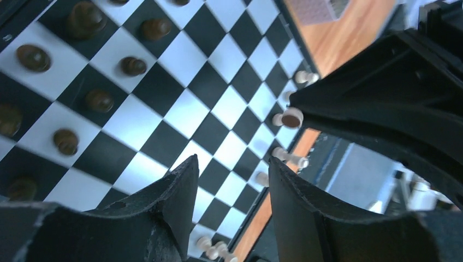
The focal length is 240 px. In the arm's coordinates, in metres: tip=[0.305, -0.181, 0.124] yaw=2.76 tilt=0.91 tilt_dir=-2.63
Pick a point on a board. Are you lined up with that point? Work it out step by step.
Board: at (196, 107)
Spot straight below the gripper: (171, 133)
Gap right in the image ≈ 0.028 m
Gap up in the image ≈ 0.022 m
Image right, in the arm's axes = (cos(yaw), sin(yaw)) = (cos(2.76), sin(2.76)) = (-0.928, 0.372)
Image up, in the arm's axes = (-sin(yaw), cos(yaw)) = (-0.372, -0.928)
Move = gap right × image right + gap up × image up = 0.028 × (-0.928, 0.372) + 0.022 × (-0.372, -0.928) = (-0.034, -0.010) m
Target = tip + move = (0.305, -0.181) + (-0.034, -0.010) = (0.271, -0.191) m
Length of the move = √((-0.034)² + (-0.010)²) = 0.035 m
Lined up (within 0.02 m)? 0.035 ≥ 0.02, so no
